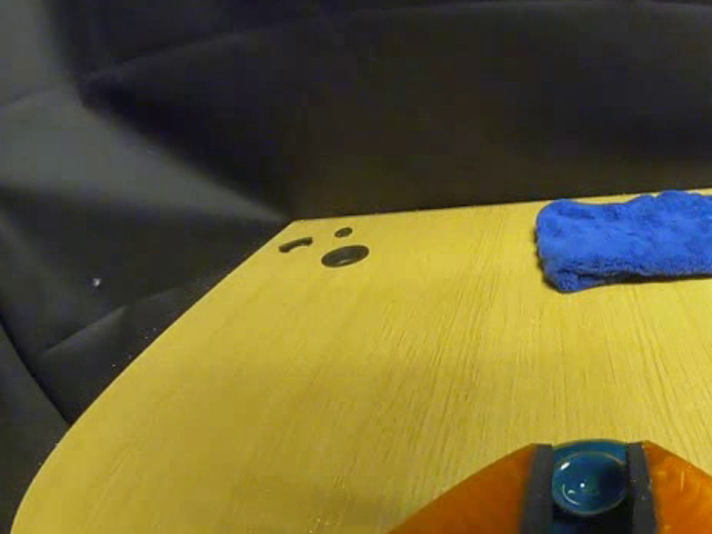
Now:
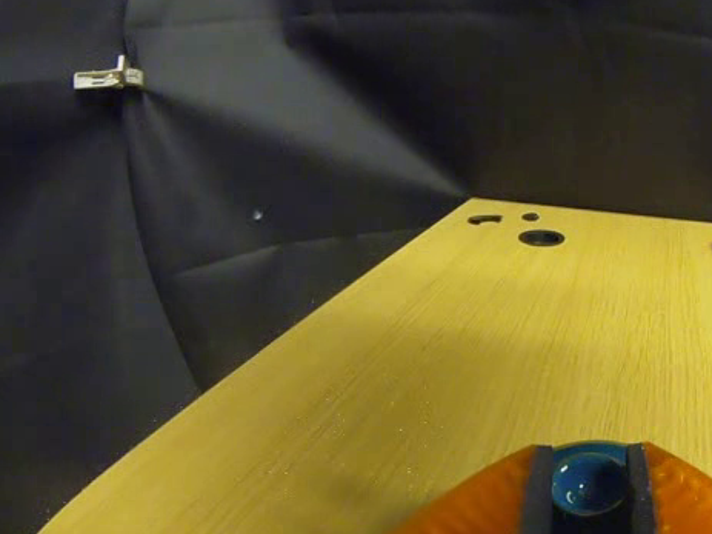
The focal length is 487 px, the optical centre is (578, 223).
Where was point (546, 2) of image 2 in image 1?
[298, 3]
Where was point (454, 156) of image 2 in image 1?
[263, 183]
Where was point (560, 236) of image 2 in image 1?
[365, 250]
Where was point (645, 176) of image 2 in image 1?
[445, 166]
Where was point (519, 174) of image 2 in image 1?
[332, 188]
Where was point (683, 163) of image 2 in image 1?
[482, 145]
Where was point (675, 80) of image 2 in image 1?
[448, 56]
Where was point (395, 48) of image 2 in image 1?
[175, 86]
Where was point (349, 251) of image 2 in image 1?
[190, 300]
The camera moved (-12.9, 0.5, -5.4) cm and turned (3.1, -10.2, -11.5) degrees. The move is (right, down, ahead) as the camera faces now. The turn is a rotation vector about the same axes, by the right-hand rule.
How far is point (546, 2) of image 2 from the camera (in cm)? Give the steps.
Match in image 1: (298, 3)
Lens distortion: too large to triangulate
Estimated depth ≈ 52.5 cm
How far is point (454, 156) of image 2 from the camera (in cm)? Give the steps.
Match in image 1: (263, 183)
Lens distortion: too large to triangulate
Estimated depth ≈ 65.2 cm
